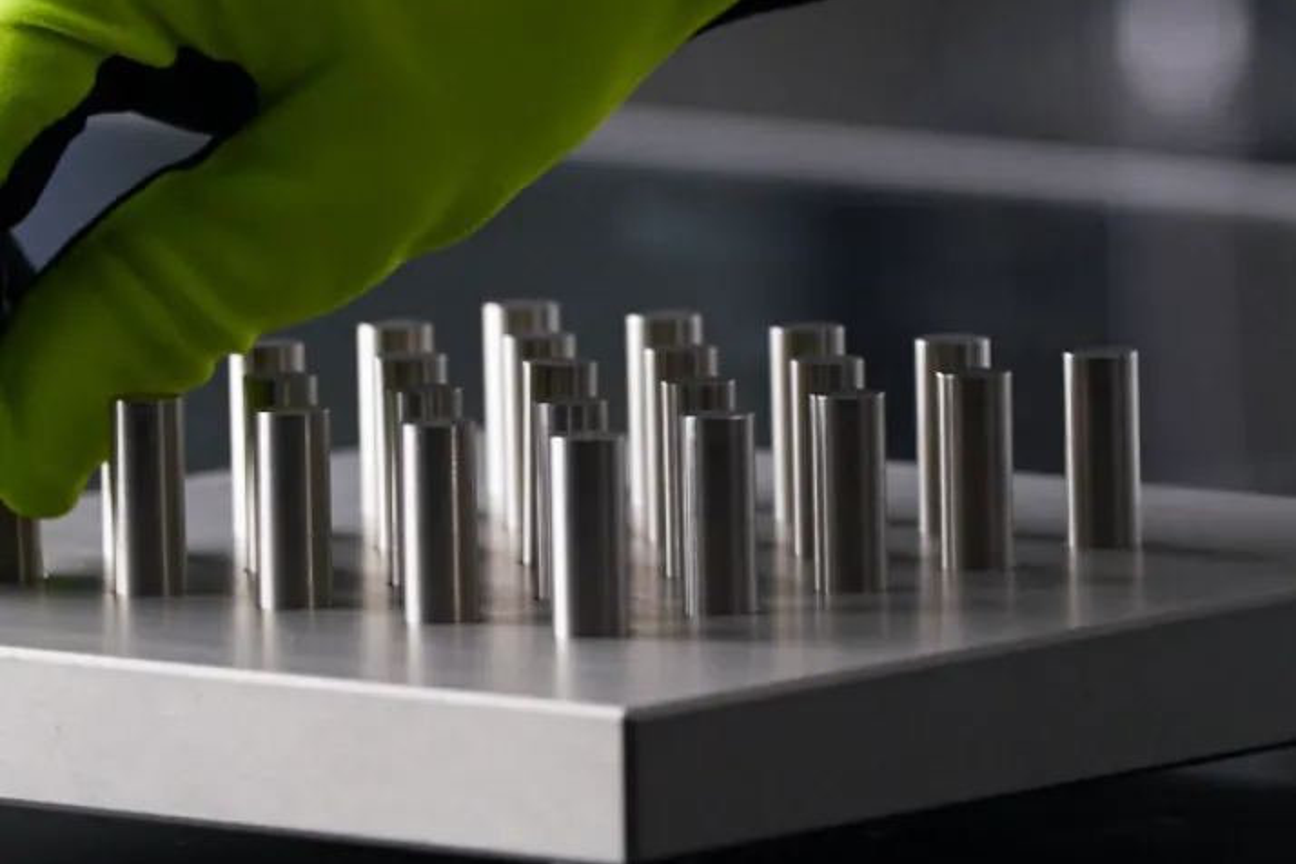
Question: Compute the real length of the metal cylinder at (x=242, y=429).
(A) 1.7 in (B) 1.2 in
Answer: A

Question: From the camera, how far is the metal cylinder at (x=242, y=429)?
(A) 17.1 in (B) 33.9 in
Answer: B

